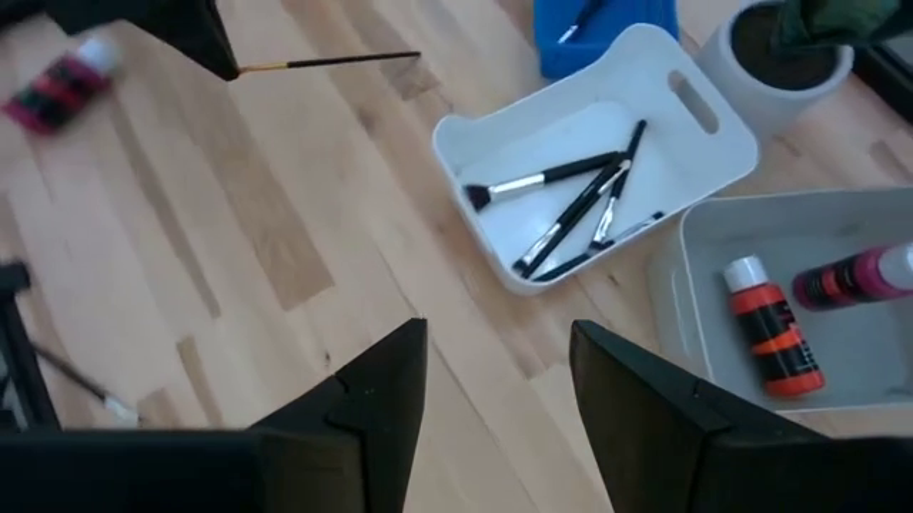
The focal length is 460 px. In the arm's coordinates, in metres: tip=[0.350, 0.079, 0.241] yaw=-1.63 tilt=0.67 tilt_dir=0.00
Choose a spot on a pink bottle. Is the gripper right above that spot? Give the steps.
Pink bottle: pixel (866, 278)
Going straight down, the gripper lands at: (485, 385)
Offset right in the picture ≈ 0.243 m
Offset up in the picture ≈ 0.062 m
Picture right, in the arm's axes = (cos(yaw), sin(yaw)) = (cos(-1.63), sin(-1.63)) = (-0.059, -0.998)
Picture up, in the arm's axes = (-sin(yaw), cos(yaw)) = (0.998, -0.059)
Move = offset right × picture right + offset up × picture up = 0.243 × (-0.059, -0.998) + 0.062 × (0.998, -0.059) = (0.048, -0.246) m
Goal = tip + move = (0.350, 0.079) + (0.048, -0.246) = (0.398, -0.167) m
Distance to move = √(0.048² + (-0.246)²) = 0.251 m
Lined up (within 0.02 m)? 0.251 ≥ 0.02, so no
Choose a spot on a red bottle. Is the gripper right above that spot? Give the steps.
Red bottle: pixel (791, 372)
Going straight down, the gripper lands at: (485, 385)
Offset right in the picture ≈ 0.210 m
Offset up in the picture ≈ 0.007 m
Picture right, in the arm's axes = (cos(yaw), sin(yaw)) = (cos(-1.63), sin(-1.63)) = (-0.059, -0.998)
Picture up, in the arm's axes = (-sin(yaw), cos(yaw)) = (0.998, -0.059)
Move = offset right × picture right + offset up × picture up = 0.210 × (-0.059, -0.998) + 0.007 × (0.998, -0.059) = (-0.005, -0.210) m
Goal = tip + move = (0.350, 0.079) + (-0.005, -0.210) = (0.345, -0.131) m
Distance to move = √((-0.005)² + (-0.210)²) = 0.210 m
Lined up (within 0.02 m)? 0.210 ≥ 0.02, so no
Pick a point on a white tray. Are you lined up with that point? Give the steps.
White tray: pixel (568, 123)
Going straight down, the gripper lands at: (485, 385)
Offset right in the picture ≈ 0.076 m
Offset up in the picture ≈ 0.222 m
Picture right, in the arm's axes = (cos(yaw), sin(yaw)) = (cos(-1.63), sin(-1.63)) = (-0.059, -0.998)
Picture up, in the arm's axes = (-sin(yaw), cos(yaw)) = (0.998, -0.059)
Move = offset right × picture right + offset up × picture up = 0.076 × (-0.059, -0.998) + 0.222 × (0.998, -0.059) = (0.217, -0.089) m
Goal = tip + move = (0.350, 0.079) + (0.217, -0.089) = (0.567, -0.010) m
Distance to move = √(0.217² + (-0.089)²) = 0.235 m
Lined up (within 0.02 m)? 0.235 ≥ 0.02, so no
